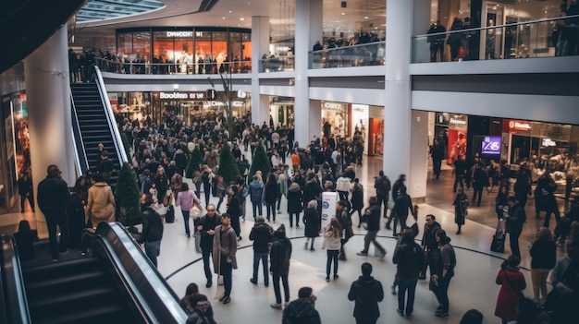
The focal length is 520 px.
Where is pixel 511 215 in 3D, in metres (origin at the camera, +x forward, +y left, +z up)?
(11.10, -4.71, -1.14)

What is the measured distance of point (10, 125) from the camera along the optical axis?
53.8 ft

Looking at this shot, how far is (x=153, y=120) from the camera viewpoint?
44250mm

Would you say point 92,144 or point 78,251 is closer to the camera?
point 78,251

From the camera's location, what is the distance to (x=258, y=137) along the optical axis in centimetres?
2828

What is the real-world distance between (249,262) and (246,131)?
2096 centimetres

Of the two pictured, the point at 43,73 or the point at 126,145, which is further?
the point at 126,145

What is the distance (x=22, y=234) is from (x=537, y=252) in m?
8.20

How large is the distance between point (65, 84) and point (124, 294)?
832 cm

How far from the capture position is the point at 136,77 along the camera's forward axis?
39656 millimetres

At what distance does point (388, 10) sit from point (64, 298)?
13863 mm

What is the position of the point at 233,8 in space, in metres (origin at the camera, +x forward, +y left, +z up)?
(31.95, 3.41, 9.36)

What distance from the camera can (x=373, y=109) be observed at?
1094 inches

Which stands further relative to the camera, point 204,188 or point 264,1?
point 264,1

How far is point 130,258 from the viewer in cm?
680

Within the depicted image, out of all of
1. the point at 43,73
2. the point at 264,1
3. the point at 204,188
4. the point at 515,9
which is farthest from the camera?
the point at 264,1

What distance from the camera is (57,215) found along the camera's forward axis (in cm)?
901

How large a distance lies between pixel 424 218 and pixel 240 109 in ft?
109

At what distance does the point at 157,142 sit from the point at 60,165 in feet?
32.1

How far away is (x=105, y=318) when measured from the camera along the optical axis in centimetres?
631

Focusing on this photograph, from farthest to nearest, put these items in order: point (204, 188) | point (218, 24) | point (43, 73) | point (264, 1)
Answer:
point (218, 24) → point (264, 1) → point (204, 188) → point (43, 73)

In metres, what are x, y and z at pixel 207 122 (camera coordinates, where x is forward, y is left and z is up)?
(35.84, 5.60, 2.72)

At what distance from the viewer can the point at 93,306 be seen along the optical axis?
6.54 metres
